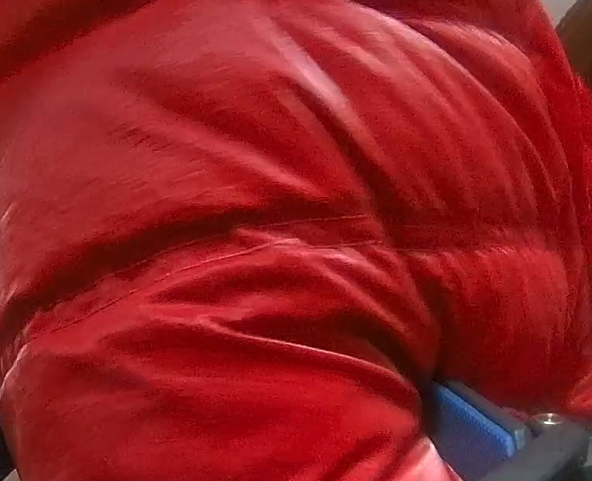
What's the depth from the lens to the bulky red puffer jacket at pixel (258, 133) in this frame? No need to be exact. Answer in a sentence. It's 4 inches away.
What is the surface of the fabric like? It is slightly shiny and wrinkled, with stitched seams and puffy folds.
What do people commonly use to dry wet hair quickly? A hair dryer.
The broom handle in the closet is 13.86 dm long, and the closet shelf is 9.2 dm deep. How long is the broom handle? The broom handle is 13.86 dm long.
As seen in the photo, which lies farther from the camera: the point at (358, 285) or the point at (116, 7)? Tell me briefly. The point at (116, 7), by depth.
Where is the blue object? The blue object is partly tucked under the puffy material at the lower right.
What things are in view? A puffy red garment, a blue flat-sided object, a small shiny metallic piece and a dark object are in view.
